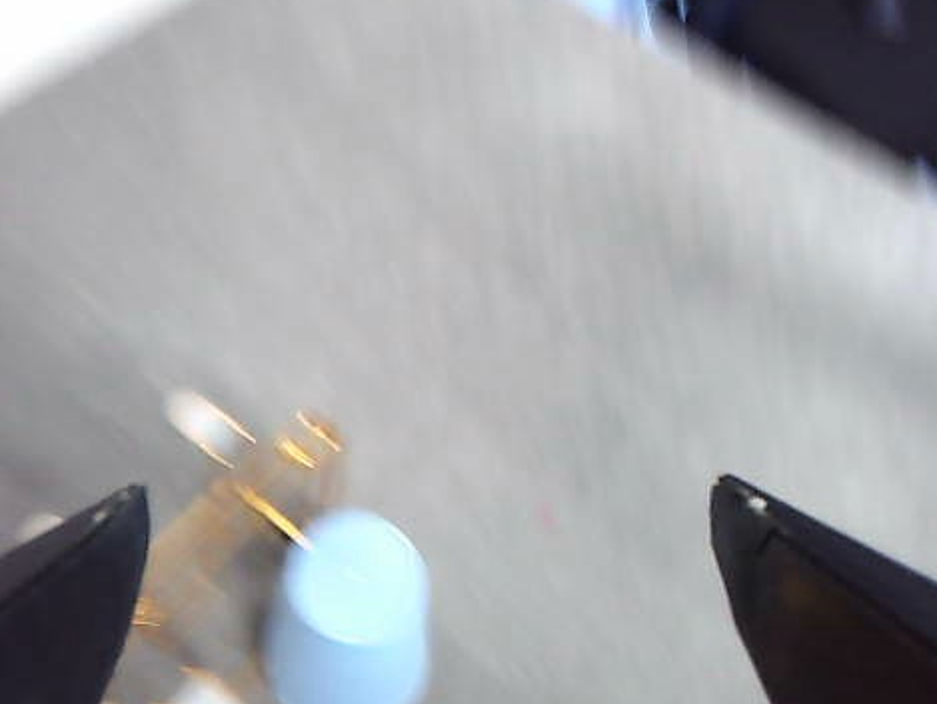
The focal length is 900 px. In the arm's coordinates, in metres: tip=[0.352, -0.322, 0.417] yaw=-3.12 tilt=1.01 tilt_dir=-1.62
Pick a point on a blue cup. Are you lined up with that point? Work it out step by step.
Blue cup: at (346, 631)
Where the gripper would land if lowered vertically: below the image
Offset right in the image ≈ -0.008 m
Offset up in the image ≈ 0.067 m
Image right, in the arm's axes = (cos(yaw), sin(yaw)) = (cos(-3.12), sin(-3.12)) = (-1.000, -0.022)
Image up, in the arm's axes = (-sin(yaw), cos(yaw)) = (0.022, -1.000)
Move = offset right × image right + offset up × image up = -0.008 × (-1.000, -0.022) + 0.067 × (0.022, -1.000) = (0.009, -0.067) m
New position = tip + move = (0.352, -0.322) + (0.009, -0.067) = (0.361, -0.389) m
Length of the move = √(0.009² + (-0.067)²) = 0.068 m
Lined up (within 0.02 m)? 0.068 ≥ 0.02, so no
